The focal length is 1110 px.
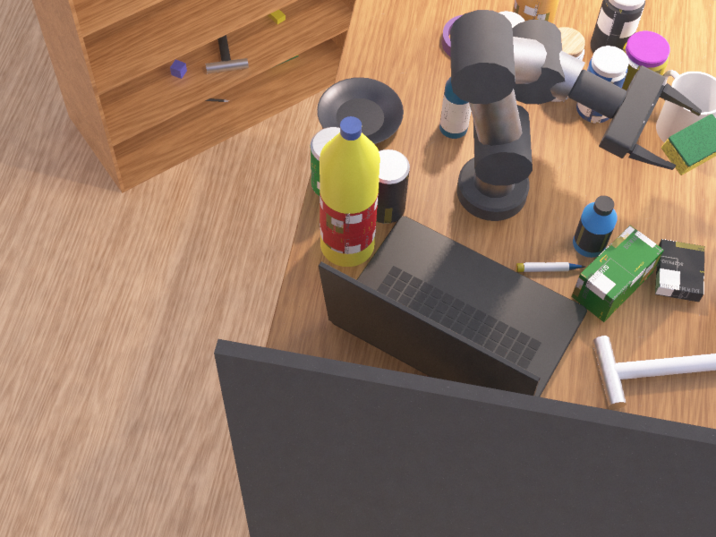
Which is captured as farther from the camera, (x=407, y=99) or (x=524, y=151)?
(x=407, y=99)

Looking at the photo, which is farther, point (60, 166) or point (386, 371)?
point (60, 166)

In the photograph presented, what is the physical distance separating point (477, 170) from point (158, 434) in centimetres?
124.6

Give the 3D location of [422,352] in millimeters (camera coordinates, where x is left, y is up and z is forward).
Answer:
(-94, -121, 1607)

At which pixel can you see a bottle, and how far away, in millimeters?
[348, 195], 1611 millimeters

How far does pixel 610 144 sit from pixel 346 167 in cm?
42.8

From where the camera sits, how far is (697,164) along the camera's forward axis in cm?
171.6

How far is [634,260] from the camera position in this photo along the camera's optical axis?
1720mm

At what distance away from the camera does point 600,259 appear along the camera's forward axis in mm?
1719

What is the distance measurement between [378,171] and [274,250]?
1.32 meters

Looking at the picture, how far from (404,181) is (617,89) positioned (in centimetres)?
35.8

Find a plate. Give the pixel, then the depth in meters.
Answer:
(362, 105), 1.950 meters

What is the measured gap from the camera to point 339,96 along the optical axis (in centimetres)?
195.0

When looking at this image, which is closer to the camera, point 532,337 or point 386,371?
point 386,371

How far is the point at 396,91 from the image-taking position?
1.97 m

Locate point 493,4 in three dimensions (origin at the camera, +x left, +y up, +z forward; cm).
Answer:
(-25.4, 49.4, 208.4)

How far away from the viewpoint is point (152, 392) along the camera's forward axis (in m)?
2.69

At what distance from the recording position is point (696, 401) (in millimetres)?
1680

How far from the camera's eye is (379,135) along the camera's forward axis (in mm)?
1906
